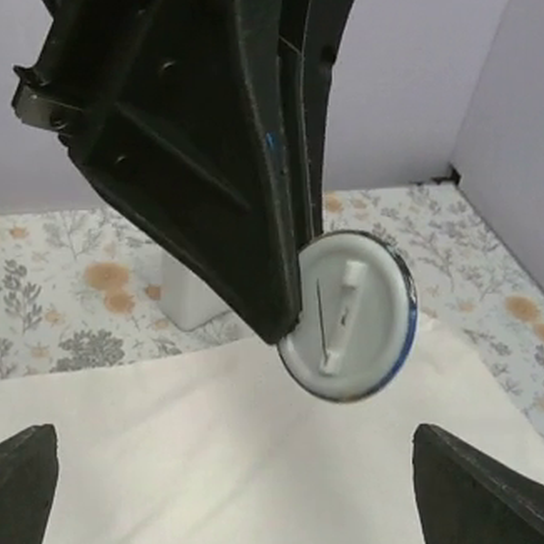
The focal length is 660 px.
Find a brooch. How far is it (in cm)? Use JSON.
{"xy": [347, 339], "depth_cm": 16.9}
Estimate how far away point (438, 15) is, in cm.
75.6
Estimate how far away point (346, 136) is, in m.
0.844
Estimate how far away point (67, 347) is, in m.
0.606
